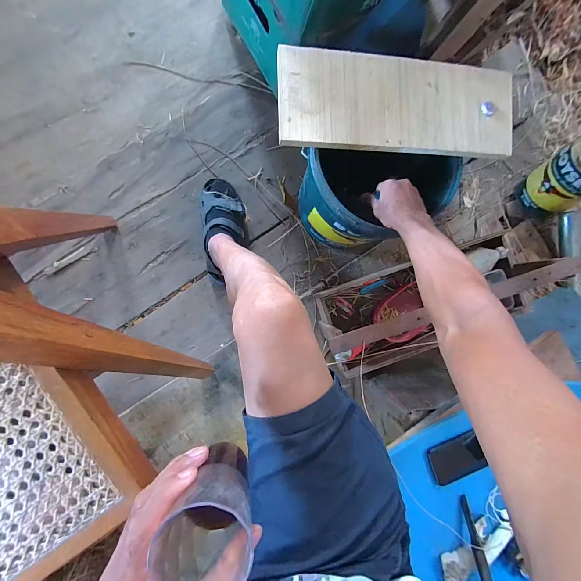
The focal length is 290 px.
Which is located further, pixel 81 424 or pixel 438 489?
pixel 438 489

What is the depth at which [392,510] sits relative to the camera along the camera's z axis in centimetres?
36.6

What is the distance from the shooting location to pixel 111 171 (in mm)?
769

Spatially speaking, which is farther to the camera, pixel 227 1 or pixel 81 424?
pixel 227 1

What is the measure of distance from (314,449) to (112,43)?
3.459 feet

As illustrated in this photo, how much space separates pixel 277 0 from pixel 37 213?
646 millimetres

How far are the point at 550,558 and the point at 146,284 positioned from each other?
0.831 m

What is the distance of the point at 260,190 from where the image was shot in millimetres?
839

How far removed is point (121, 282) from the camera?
2.506 ft

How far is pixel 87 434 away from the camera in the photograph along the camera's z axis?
320 millimetres

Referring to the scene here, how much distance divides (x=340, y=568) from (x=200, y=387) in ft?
1.813

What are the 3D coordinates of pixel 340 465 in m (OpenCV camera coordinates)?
(0.060, 0.208, 0.345)

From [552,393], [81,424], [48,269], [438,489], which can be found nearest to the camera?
[552,393]

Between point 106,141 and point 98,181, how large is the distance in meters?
0.106

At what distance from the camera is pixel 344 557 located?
329 millimetres

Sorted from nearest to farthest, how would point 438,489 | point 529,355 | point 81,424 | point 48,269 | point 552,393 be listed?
point 552,393
point 529,355
point 81,424
point 438,489
point 48,269

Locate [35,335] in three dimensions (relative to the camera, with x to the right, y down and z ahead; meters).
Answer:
(-0.231, 0.041, 0.264)

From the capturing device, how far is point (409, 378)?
706mm

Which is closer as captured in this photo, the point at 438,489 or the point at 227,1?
the point at 438,489

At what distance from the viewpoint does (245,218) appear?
0.784 m

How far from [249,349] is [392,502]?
0.883 ft

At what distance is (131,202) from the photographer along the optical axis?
776mm

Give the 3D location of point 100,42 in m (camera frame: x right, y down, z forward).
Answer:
(-0.494, -0.644, 0.757)
